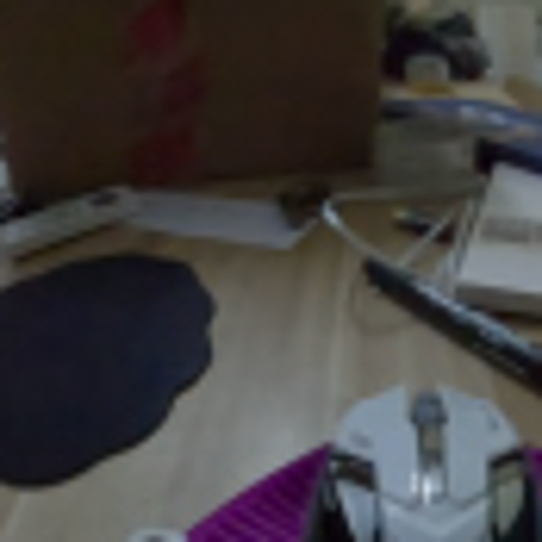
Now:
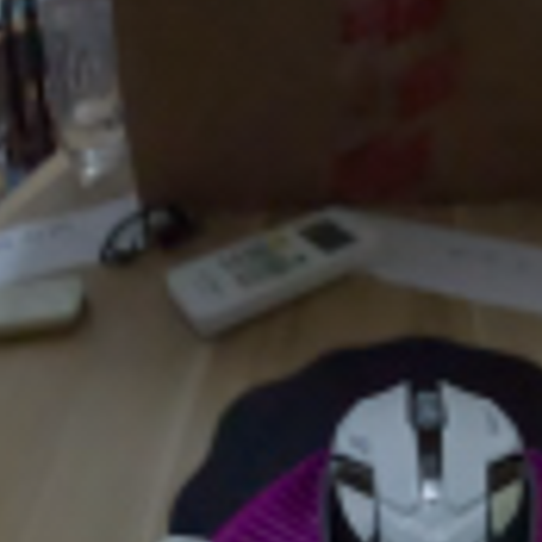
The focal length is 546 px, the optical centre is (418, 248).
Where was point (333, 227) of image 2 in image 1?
[111, 195]
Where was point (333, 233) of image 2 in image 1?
[107, 198]
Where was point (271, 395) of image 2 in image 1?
[26, 284]
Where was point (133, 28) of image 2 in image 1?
[2, 70]
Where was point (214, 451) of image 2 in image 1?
out of view
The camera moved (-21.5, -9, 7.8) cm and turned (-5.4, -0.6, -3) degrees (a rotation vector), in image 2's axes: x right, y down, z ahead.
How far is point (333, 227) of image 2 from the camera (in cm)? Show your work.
Same point in image 1: (111, 195)
Lens distortion: too large to triangulate
Depth by eye ≈ 35.9 cm
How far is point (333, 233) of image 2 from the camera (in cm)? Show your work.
Same point in image 1: (107, 198)
Lens distortion: too large to triangulate
Depth by eye ≈ 35.4 cm
